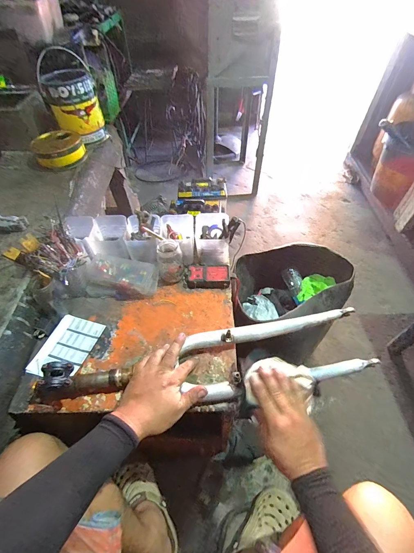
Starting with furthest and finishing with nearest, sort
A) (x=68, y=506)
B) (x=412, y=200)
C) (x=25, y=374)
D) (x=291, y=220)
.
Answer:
(x=291, y=220), (x=412, y=200), (x=25, y=374), (x=68, y=506)

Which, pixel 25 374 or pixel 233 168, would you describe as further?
pixel 233 168

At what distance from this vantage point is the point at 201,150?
1850 mm

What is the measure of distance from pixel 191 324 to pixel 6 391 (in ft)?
1.24

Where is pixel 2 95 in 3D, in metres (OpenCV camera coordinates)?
(-0.757, -0.668, 1.027)

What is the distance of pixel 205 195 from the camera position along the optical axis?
1.44 m

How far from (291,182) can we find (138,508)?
1862 mm

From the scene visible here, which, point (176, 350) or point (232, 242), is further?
point (232, 242)

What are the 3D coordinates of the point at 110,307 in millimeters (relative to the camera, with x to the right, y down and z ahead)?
(-232, 74, 666)

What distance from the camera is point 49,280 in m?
0.59

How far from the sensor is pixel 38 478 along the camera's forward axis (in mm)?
358

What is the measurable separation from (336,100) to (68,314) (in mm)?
2401

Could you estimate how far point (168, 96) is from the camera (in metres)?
1.81

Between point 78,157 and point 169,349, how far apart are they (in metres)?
0.79

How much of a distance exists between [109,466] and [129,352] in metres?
0.23

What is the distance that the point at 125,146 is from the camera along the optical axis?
6.184 ft

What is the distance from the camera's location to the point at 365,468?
2.812ft

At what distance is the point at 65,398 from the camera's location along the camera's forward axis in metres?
0.54

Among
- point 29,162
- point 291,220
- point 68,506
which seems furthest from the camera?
point 291,220

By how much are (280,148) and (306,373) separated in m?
2.03

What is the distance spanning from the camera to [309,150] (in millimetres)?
2139

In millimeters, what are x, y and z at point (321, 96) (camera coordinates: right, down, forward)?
(872, -1363, 2111)

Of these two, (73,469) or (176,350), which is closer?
(73,469)
